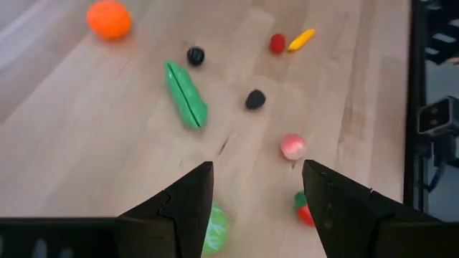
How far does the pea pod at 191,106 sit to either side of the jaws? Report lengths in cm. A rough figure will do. 6 cm to the left
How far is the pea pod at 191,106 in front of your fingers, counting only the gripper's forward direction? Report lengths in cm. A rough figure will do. 16 cm
